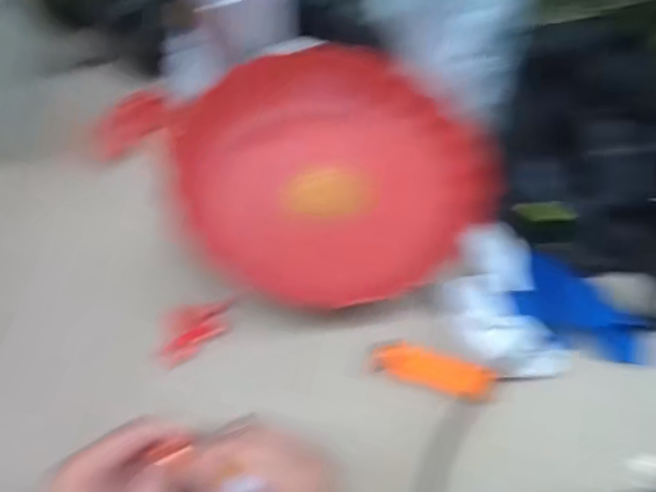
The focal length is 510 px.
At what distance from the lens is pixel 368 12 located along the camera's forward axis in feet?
1.483

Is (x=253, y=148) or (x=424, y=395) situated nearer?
(x=424, y=395)

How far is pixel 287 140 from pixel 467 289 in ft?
0.615

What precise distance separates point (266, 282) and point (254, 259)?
0.020 metres

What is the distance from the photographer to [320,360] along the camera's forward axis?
0.375 metres

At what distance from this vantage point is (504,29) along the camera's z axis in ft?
1.399

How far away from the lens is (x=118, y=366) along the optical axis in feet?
1.511

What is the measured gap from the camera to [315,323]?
38.9 centimetres

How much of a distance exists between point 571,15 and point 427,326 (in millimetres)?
341

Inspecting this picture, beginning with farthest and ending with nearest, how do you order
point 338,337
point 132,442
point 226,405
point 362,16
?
point 362,16 → point 338,337 → point 226,405 → point 132,442

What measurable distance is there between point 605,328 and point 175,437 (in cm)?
31.9

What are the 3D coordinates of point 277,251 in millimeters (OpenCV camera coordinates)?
(-39, 4, 401)

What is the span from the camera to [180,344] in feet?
1.205

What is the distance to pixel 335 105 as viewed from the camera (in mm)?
447

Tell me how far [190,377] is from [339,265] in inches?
5.49

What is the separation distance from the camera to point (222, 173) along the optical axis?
395 millimetres

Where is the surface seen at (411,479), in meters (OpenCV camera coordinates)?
(0.055, 0.154, 0.339)

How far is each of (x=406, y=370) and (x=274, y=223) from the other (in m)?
0.150

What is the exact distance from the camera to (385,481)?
1.104ft

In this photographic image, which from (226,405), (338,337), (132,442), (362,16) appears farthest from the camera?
(362,16)

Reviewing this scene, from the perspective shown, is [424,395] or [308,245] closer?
[424,395]

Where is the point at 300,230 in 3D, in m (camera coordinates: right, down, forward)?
(-0.022, -0.012, 0.410)

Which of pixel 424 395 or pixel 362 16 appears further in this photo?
pixel 362 16
